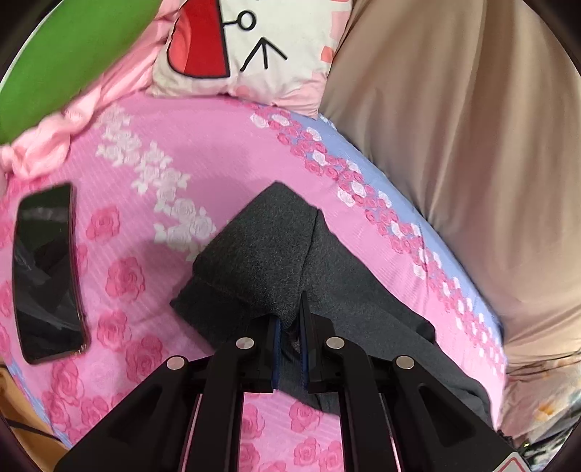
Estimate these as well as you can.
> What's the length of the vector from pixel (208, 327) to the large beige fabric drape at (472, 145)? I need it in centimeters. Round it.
~50 cm
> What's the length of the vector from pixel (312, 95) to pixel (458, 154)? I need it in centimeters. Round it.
~32 cm
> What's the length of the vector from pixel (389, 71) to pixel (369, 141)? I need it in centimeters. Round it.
~18 cm
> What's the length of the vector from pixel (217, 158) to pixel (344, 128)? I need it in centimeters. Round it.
~35 cm
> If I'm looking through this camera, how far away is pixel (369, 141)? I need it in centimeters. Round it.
Around 46 cm.
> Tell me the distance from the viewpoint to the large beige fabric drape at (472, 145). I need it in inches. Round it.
It's about 12 in away.
